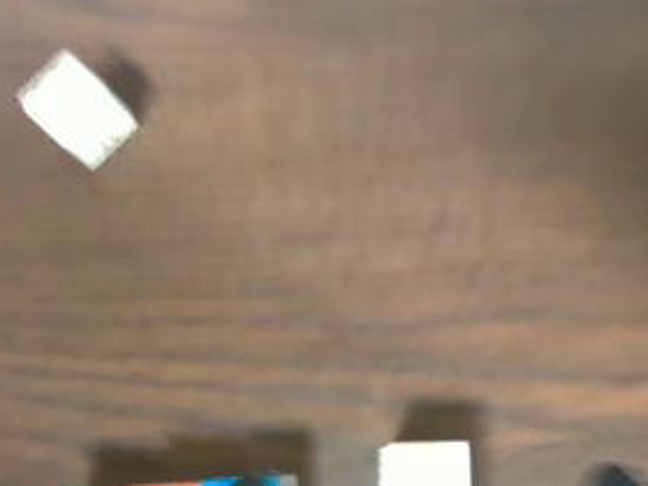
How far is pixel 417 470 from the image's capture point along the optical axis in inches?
10.83

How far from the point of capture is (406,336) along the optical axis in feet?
1.05

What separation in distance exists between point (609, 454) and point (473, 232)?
109mm

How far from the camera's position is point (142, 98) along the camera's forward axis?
1.233 ft

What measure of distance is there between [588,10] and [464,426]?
203mm

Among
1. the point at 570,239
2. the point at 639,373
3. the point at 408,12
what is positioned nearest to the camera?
the point at 639,373

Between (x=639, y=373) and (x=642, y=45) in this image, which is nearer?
(x=639, y=373)

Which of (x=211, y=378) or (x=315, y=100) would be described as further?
(x=315, y=100)

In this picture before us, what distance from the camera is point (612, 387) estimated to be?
0.976ft

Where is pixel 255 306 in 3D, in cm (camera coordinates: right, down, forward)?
(-2.8, 2.8, 33.6)

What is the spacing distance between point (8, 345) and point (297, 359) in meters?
0.13

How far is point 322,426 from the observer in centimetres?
31.6

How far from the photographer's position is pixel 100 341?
345 mm

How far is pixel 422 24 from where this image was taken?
360 mm

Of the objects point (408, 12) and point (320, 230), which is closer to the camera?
point (320, 230)

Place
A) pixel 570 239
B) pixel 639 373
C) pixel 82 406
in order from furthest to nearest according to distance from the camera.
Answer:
pixel 82 406, pixel 570 239, pixel 639 373

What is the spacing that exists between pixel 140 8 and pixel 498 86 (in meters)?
0.18

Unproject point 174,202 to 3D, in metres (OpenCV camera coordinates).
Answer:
(-0.067, -0.019, 0.357)

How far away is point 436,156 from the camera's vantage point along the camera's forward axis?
340mm

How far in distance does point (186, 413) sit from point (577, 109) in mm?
219

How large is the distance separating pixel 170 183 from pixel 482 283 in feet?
0.50

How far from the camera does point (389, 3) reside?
0.37m

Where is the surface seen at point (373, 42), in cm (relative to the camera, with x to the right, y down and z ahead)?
(2.5, -9.6, 36.2)
